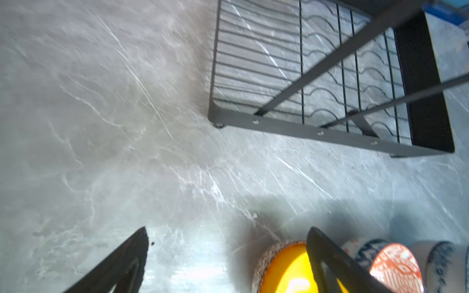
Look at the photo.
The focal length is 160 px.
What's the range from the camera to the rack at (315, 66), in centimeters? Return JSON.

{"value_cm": 11.2}

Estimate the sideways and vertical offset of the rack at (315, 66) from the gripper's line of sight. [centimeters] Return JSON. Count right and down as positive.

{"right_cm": 6.1, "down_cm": -8.2}

